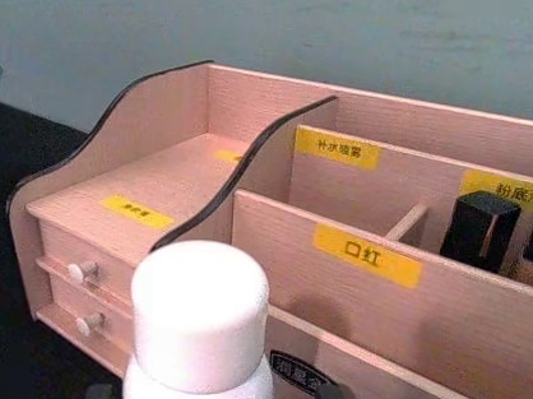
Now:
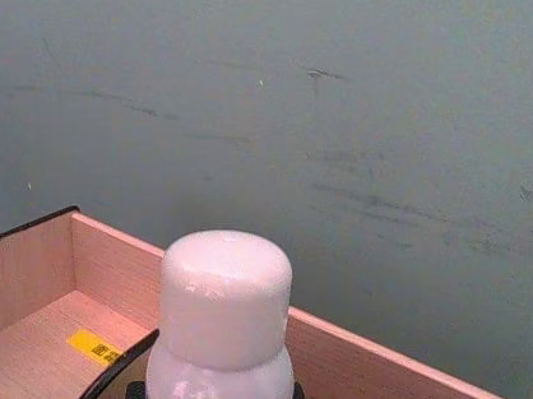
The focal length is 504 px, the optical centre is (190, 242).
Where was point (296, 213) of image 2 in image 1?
[385, 60]
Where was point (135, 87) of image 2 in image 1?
out of view
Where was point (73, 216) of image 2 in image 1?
[210, 66]
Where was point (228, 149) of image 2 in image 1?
[328, 15]
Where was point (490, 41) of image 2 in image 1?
out of view
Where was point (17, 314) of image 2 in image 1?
[170, 140]
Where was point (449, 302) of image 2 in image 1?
[512, 111]
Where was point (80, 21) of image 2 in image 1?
out of view
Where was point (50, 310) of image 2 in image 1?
[192, 141]
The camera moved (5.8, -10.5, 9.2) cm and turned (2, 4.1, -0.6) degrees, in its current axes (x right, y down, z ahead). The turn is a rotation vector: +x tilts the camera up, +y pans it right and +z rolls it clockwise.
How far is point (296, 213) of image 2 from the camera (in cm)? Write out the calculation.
In image 1: (385, 60)
Lens distortion: small
Corrected for the turn = (385, 60) rotated by (-2, -4.1, 0.6) degrees = (344, 86)
Parallax in y = 86 - 213 = -127 px
Pixels from centre = 86 - 242 = -156 px
Depth = (focal length * move down - pixels from centre * move ahead) / parallax = (504 * (-10.5) - (-156) * 9.2) / (-127) = (-5292 - (-1435.2)) / (-127) = -3856.8 / (-127) = 30.4 cm
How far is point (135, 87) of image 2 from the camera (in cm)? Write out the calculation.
In image 1: out of view, so can't triangulate
Depth: about 34.3 cm
